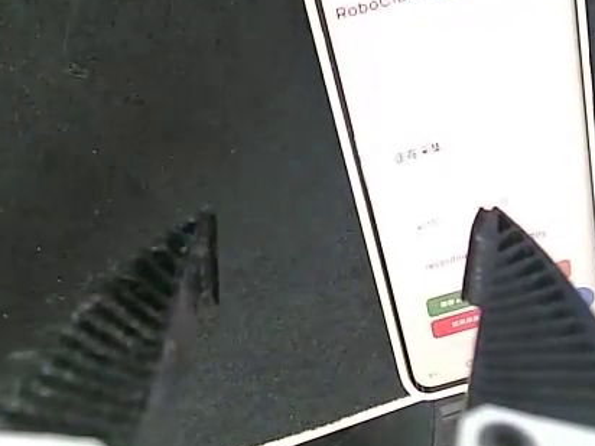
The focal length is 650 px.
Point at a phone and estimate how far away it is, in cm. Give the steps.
Position in the image: (464, 140)
Edges: (345, 162), (594, 119)
Span in the image = √((594 - 345)² + (162 - 119)²) = 253 px
Physical span ≈ 7.4 cm
Distance from the camera = focal length · physical span / span in the image = 650 · 7.4 / 253 = 19.0 cm
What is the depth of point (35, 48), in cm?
17.8
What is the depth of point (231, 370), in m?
0.223
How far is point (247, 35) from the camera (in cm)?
18.0
